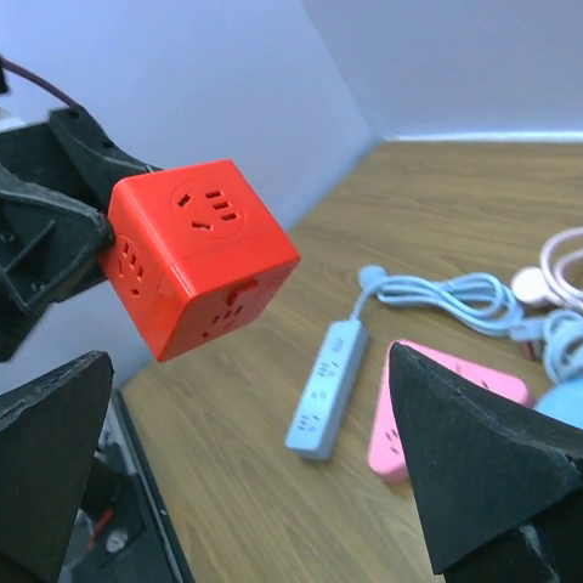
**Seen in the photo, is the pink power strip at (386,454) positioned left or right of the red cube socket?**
right

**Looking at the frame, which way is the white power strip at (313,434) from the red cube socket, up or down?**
down

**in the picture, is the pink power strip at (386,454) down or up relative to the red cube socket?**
down

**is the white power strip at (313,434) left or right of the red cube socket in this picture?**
right

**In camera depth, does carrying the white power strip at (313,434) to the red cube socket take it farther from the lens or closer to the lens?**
closer

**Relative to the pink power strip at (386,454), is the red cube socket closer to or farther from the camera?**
closer

